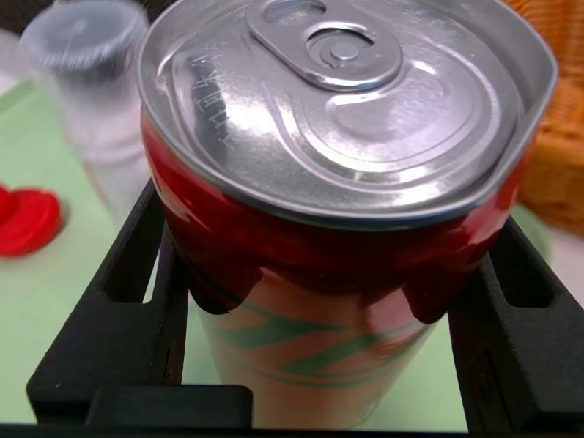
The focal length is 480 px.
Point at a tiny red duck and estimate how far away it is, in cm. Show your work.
Location: (15, 217)
Edges: (1, 256), (12, 191)
Apparent size = sqrt((12 - 1)^2 + (256 - 191)^2) = 66 px
True size: about 3.7 cm
Distance from the camera = focal length * true size / apparent size = 480 * 3.7 / 66 = 26.9 cm
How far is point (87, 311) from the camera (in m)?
0.080
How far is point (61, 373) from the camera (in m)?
0.070
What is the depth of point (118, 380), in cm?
6.9
